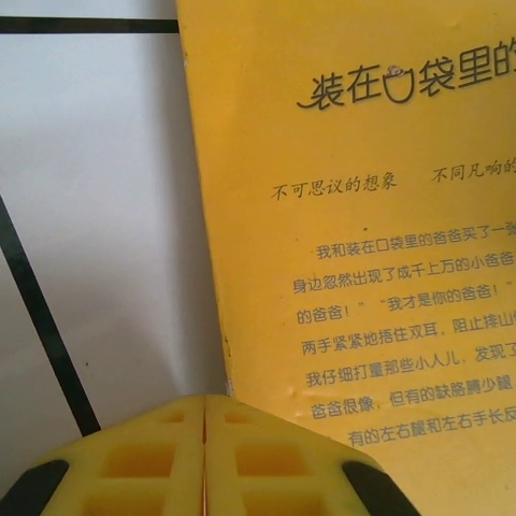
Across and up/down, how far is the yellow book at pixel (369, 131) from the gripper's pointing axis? You'd move 4.0 centimeters to the right and 5.4 centimeters up.
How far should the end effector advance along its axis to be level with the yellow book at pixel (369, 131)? 3.8 centimeters more.
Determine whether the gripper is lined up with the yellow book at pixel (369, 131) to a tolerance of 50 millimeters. No
